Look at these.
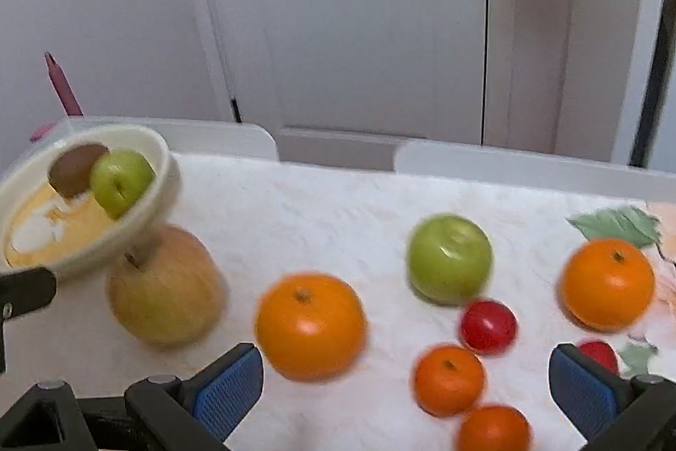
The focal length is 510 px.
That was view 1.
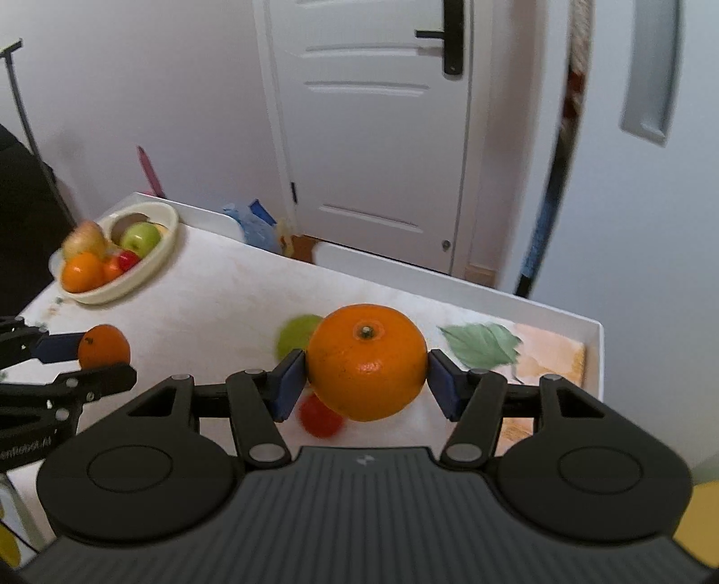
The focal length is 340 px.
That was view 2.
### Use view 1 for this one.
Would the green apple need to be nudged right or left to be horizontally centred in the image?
left

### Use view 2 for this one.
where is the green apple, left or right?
left

